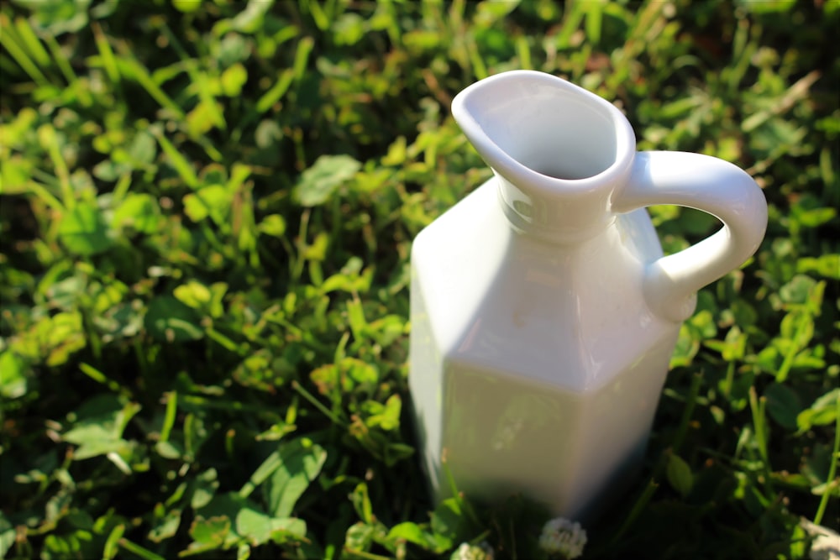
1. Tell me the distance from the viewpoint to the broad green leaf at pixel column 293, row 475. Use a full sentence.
The camera sees the broad green leaf at pixel column 293, row 475 at a depth of 0.425m.
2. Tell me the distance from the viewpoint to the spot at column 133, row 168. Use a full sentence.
The camera sees the spot at column 133, row 168 at a depth of 0.541m.
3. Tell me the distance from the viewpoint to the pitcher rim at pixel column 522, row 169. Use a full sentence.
The camera sees the pitcher rim at pixel column 522, row 169 at a depth of 0.310m.
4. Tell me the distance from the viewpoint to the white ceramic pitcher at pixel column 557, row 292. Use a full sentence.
The camera sees the white ceramic pitcher at pixel column 557, row 292 at a depth of 0.340m.
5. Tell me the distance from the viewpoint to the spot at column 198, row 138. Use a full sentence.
The camera sees the spot at column 198, row 138 at a depth of 0.550m.
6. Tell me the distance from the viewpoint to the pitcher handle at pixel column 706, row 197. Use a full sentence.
The camera sees the pitcher handle at pixel column 706, row 197 at a depth of 0.321m.
